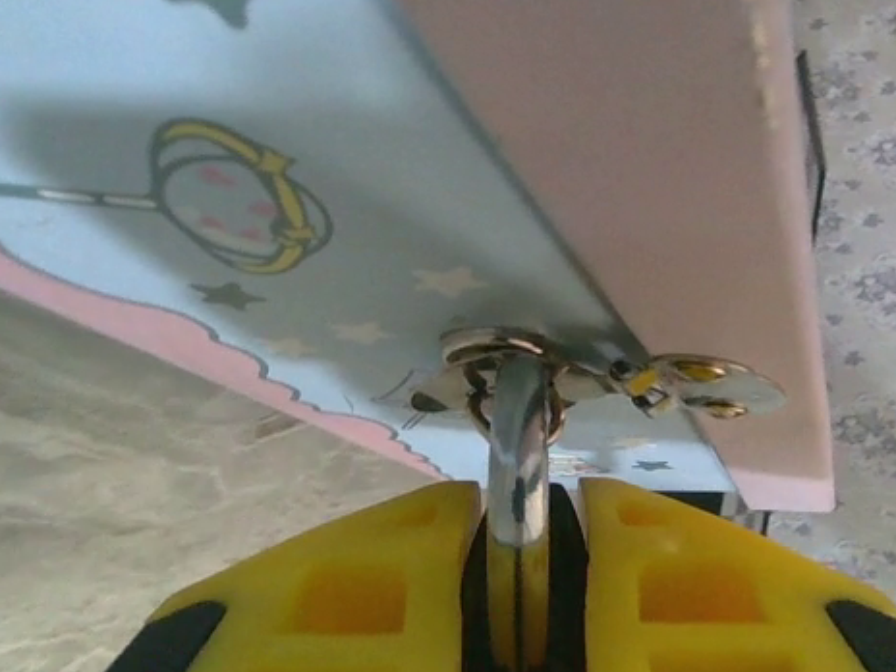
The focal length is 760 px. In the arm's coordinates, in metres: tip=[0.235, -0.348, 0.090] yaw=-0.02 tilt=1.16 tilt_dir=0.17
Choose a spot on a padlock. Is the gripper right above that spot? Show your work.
Padlock: pixel (518, 470)
Where the gripper would land: (101, 398)
Gap right in the picture ≈ -0.017 m (as if seen from straight overhead; perspective puts the point's pixel right of the landing spot)
Gap up in the picture ≈ 0.020 m (as if seen from straight overhead; perspective puts the point's pixel below the landing spot)
Picture right, in the arm's axes = (cos(yaw), sin(yaw)) = (cos(-0.02), sin(-0.02)) = (1.000, -0.020)
Picture up, in the arm's axes = (-sin(yaw), cos(yaw)) = (0.020, 1.000)
Move = gap right × picture right + gap up × picture up = -0.017 × (1.000, -0.020) + 0.020 × (0.020, 1.000) = (-0.017, 0.020) m
New position = tip + move = (0.235, -0.348) + (-0.017, 0.020) = (0.218, -0.328) m
Length of the move = √((-0.017)² + 0.020²) = 0.026 m
Lined up (within 0.02 m)? 0.026 ≥ 0.02, so no
